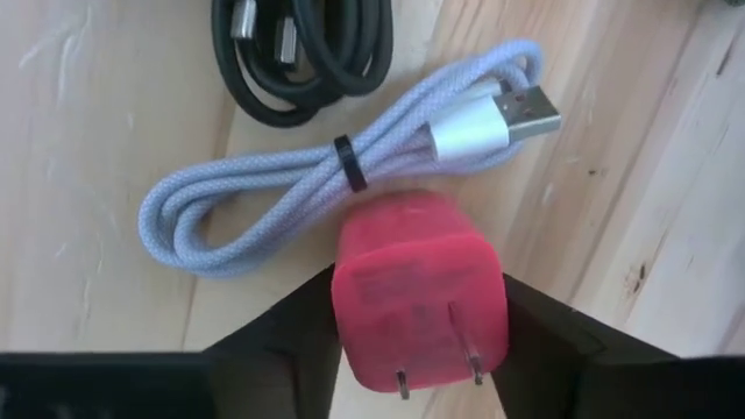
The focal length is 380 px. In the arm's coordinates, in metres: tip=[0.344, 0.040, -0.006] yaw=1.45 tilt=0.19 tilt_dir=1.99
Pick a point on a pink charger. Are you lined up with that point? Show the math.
Pink charger: at (420, 304)
Going straight down, the gripper lands at: (409, 276)
Gap right in the picture ≈ -0.007 m, ignoring height (the point only appears right of the landing spot because of the viewpoint)
Gap up in the picture ≈ 0.010 m, ignoring height (the point only appears below the landing spot because of the viewpoint)
Picture right, in the arm's axes = (cos(yaw), sin(yaw)) = (cos(1.45), sin(1.45)) = (0.121, 0.993)
Picture up, in the arm's axes = (-sin(yaw), cos(yaw)) = (-0.993, 0.121)
Move = gap right · picture right + gap up · picture up = -0.007 · (0.121, 0.993) + 0.010 · (-0.993, 0.121) = (-0.011, -0.006) m
Goal = tip + move = (0.344, 0.040) + (-0.011, -0.006) = (0.333, 0.034) m
Distance to move = √((-0.011)² + (-0.006)²) = 0.013 m
Lined up (within 0.02 m)? 0.013 < 0.02, so yes
